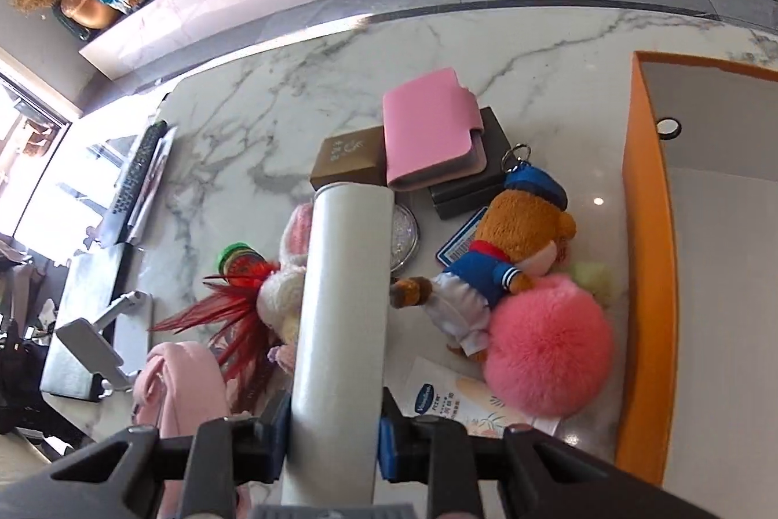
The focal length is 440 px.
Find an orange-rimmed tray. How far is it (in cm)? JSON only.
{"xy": [650, 254], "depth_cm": 18.5}
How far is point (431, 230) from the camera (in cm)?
33.9
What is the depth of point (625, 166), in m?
0.258
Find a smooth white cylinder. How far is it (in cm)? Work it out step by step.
Pixel: (343, 312)
Edge pixels: (298, 341), (385, 349)
Size in the image = √((385 − 298)² + (349 − 341)²) = 87 px
Physical size ≈ 2.3 cm
Distance from the camera = focal length × physical size ÷ size in the image = 440 × 2.3 ÷ 87 = 11.6 cm
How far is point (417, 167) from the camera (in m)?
0.300
